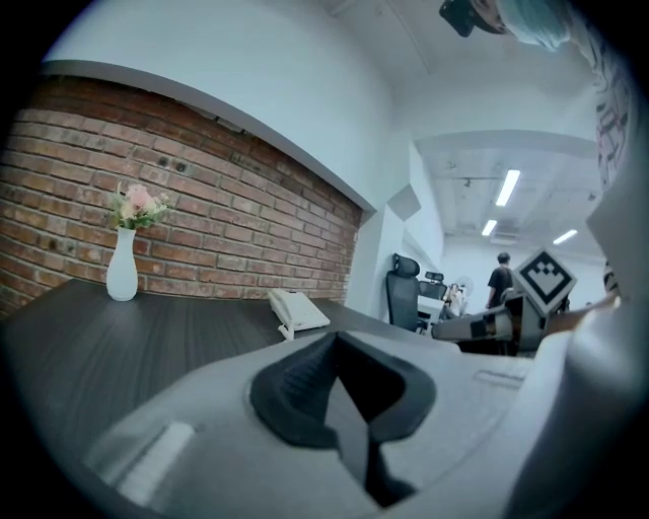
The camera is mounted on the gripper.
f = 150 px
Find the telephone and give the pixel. 298,309
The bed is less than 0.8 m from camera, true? I can't see the bed here.
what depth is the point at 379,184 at Approximately 1.09 m
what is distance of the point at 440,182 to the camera Approximately 2.65 m
